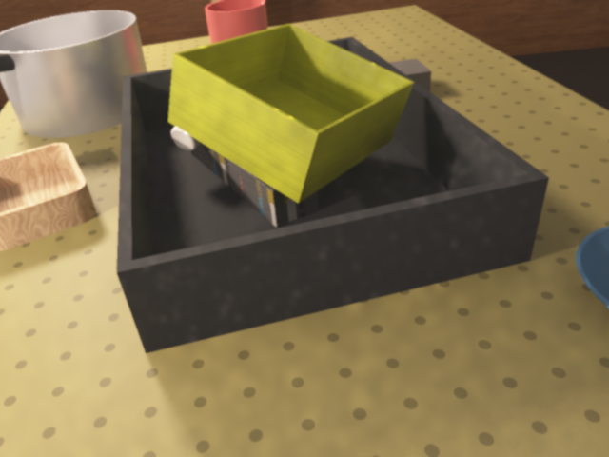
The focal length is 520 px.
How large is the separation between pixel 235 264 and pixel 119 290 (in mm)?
136

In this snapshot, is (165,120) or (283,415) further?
(165,120)

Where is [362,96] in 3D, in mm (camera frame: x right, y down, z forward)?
(59, -136, 546)

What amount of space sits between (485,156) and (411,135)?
0.139 meters

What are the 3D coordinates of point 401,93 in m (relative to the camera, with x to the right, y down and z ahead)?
(0.090, -0.126, 0.498)

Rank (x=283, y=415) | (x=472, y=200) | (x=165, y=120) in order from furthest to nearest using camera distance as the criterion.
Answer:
(x=165, y=120) > (x=472, y=200) > (x=283, y=415)

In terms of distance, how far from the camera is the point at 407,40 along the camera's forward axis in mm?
907

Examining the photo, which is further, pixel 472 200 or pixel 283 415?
pixel 472 200

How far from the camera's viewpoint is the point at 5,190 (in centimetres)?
57.2

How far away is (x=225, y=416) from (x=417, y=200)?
0.190 meters

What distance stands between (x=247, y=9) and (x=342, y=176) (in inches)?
13.88

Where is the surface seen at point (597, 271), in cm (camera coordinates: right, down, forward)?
(21.0, 3.1, 39.1)

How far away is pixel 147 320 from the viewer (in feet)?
1.147

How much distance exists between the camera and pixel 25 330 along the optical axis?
39.2cm

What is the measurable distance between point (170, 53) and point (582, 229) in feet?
2.550

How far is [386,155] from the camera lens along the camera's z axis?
0.571m

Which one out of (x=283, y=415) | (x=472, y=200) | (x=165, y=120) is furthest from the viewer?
(x=165, y=120)

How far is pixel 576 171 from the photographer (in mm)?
522

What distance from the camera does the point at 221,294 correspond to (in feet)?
1.163

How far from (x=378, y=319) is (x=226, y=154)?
0.634 ft

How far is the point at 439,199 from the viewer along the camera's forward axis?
1.194 ft

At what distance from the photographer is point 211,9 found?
79.8cm
